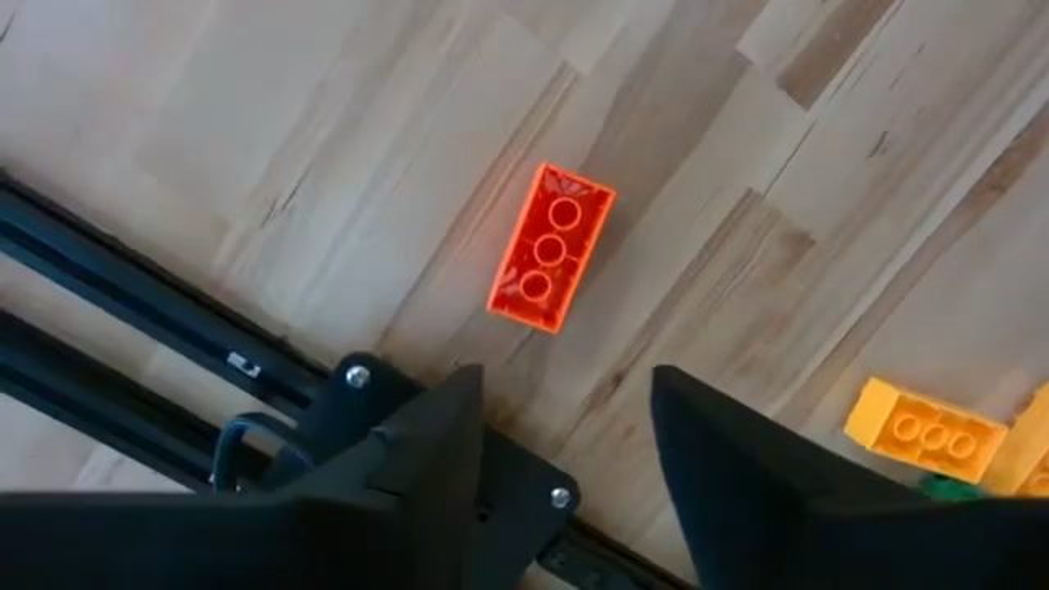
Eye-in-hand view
- length estimate for the yellow block @ <908, 426>: 2.7 inches
- width (the yellow block @ <908, 426>): 1.3 inches
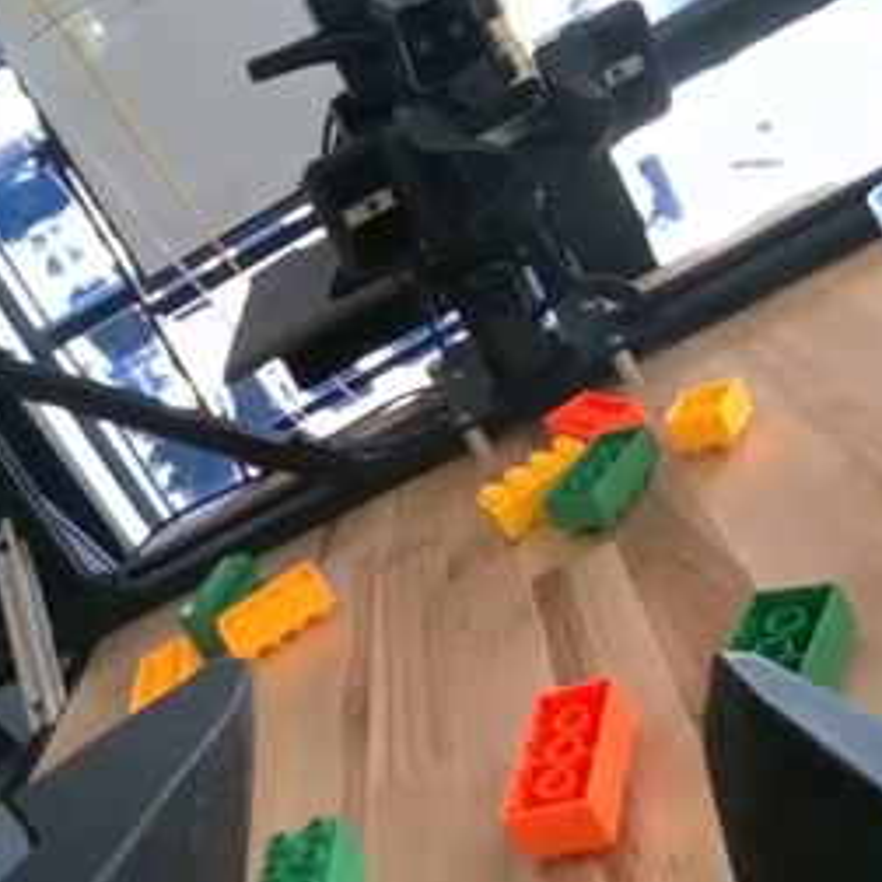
- width (the orange block @ <561, 799>): 1.4 inches
